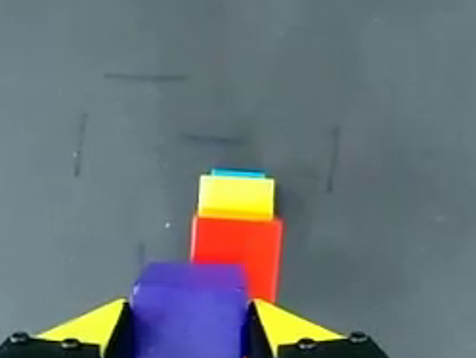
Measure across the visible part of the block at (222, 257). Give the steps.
Physical size ≈ 3.0 cm
Opposite edges: (190, 257), (279, 259)
Apparent size = √((279 − 190)² + (259 − 257)²) = 89 px
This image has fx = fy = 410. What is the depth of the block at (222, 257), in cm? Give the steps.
Depth = focal length × physical size / apparent size = 410 × 3.0 / 89 = 13.8 cm
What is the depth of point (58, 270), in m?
0.254
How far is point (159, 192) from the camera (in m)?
0.253
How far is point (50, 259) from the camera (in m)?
0.255
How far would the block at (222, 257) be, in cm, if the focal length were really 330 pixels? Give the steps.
Depth = focal length × physical size / apparent size = 330 × 3.0 / 89 = 11.1 cm
